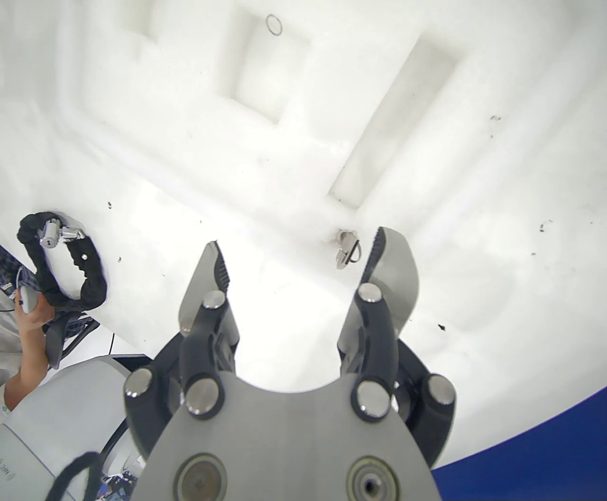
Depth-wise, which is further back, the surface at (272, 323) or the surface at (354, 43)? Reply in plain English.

The surface at (272, 323) lies farther out.

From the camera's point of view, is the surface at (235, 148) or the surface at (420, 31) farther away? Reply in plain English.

It would be the surface at (235, 148).

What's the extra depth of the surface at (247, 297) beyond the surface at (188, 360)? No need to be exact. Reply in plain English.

by 19 cm

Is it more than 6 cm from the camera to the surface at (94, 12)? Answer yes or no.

Yes

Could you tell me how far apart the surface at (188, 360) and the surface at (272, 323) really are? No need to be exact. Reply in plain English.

About 21 cm, straight-line.

